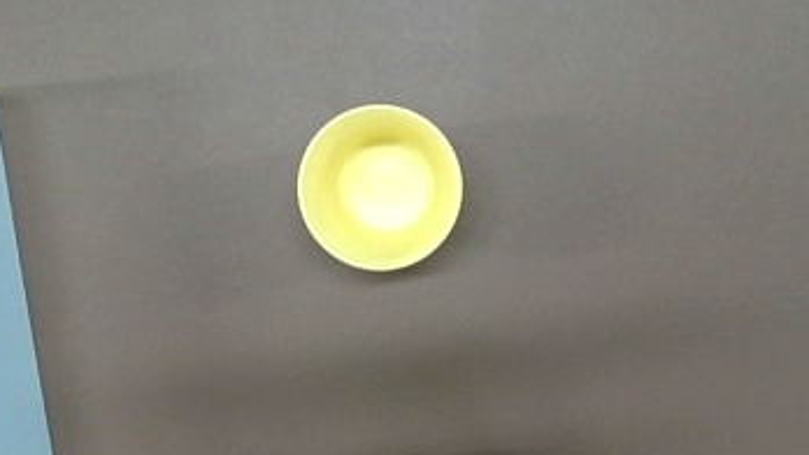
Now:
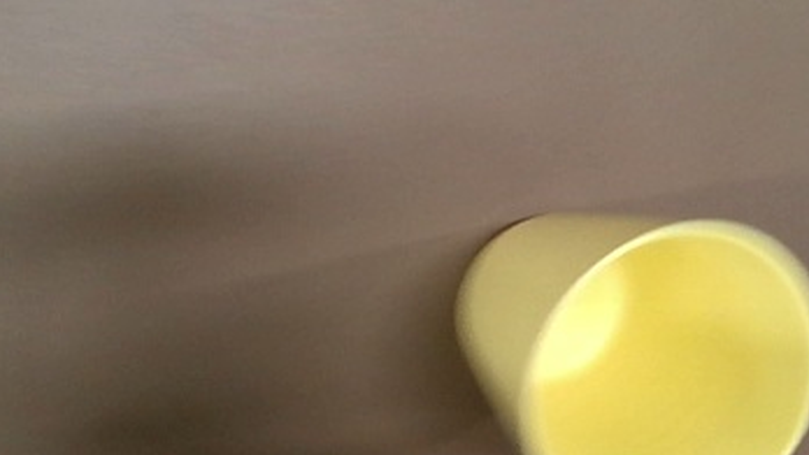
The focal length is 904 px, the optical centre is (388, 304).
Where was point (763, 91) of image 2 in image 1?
[510, 56]
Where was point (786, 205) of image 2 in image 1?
[532, 126]
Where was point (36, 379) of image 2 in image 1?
[101, 194]
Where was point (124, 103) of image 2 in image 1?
[151, 54]
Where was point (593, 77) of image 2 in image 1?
[402, 46]
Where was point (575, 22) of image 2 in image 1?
[390, 15]
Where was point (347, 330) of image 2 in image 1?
[261, 182]
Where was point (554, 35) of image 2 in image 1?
[378, 23]
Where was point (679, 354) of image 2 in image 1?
[437, 199]
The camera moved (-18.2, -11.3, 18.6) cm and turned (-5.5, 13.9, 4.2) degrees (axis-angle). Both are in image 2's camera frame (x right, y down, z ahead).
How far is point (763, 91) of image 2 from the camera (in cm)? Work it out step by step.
Match in image 1: (510, 56)
Lens distortion: small
Without the rotation = (510, 56) rotated by (5.5, -13.9, -4.2) degrees = (268, -41)
Disparity in x = 268 − 763 = -495 px
Pixels from centre = 268 − 388 = -120 px
Depth = (focal length × move right − pixels from centre × move ahead) / disparity = (904 × (-18.2) − (-120) × 18.6) / (-495) = (-16452.8 − (-2232)) / (-495) = -14220.8 / (-495) = 28.7 cm
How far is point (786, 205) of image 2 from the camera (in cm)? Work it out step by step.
Match in image 1: (532, 126)
Lens distortion: small
Without the rotation = (532, 126) rotated by (5.5, -13.9, -4.2) degrees = (295, 33)
Disparity in x = 295 − 786 = -491 px
Pixels from centre = 295 − 388 = -93 px
Depth = (focal length × move right − pixels from centre × move ahead) / disparity = (904 × (-18.2) − (-93) × 18.6) / (-491) = (-16452.8 − (-1729.8)) / (-491) = -14723 / (-491) = 30.0 cm
